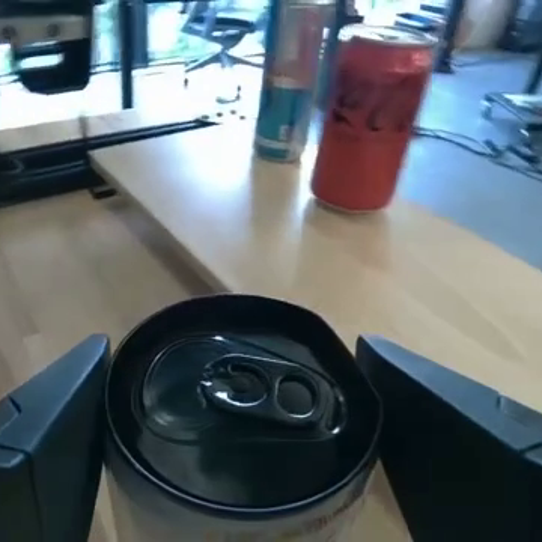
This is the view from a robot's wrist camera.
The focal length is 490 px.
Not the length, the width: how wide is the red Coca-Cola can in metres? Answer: 0.057 m.
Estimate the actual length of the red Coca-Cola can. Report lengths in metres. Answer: 0.122 m.
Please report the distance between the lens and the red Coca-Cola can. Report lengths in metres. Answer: 0.302 m.
